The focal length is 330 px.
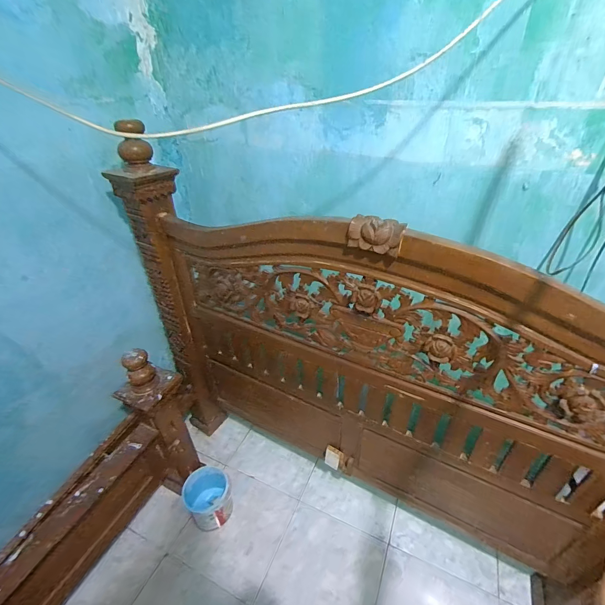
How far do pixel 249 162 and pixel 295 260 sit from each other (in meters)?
0.619

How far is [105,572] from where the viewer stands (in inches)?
49.04

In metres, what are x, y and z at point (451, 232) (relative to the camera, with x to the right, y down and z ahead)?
(0.505, -0.237, 1.110)

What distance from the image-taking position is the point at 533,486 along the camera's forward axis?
0.892 metres

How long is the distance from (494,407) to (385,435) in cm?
38.9

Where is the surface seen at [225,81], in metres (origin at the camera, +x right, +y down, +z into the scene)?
(-0.281, -0.802, 1.189)

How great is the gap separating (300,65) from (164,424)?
52.84 inches

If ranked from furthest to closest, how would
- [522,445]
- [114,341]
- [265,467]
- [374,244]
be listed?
[265,467] > [114,341] > [522,445] > [374,244]

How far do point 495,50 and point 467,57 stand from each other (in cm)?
6.4

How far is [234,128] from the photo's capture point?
4.169 ft

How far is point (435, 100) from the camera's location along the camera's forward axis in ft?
3.106

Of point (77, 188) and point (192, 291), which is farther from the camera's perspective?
point (192, 291)

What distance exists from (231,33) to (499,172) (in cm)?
98.6

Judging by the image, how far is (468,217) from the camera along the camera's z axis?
3.512 feet

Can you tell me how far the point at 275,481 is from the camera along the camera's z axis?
1566 mm

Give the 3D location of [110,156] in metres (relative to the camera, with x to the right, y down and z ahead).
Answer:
(-0.674, -0.512, 1.150)

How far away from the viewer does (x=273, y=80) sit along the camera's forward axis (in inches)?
44.20

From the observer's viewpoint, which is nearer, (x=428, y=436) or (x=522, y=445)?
(x=522, y=445)

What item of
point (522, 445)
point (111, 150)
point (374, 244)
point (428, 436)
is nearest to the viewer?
point (374, 244)

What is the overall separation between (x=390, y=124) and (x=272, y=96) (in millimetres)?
432

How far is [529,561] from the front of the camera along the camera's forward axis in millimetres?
1183

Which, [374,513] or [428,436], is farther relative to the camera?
[374,513]

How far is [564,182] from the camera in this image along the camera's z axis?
3.002 ft
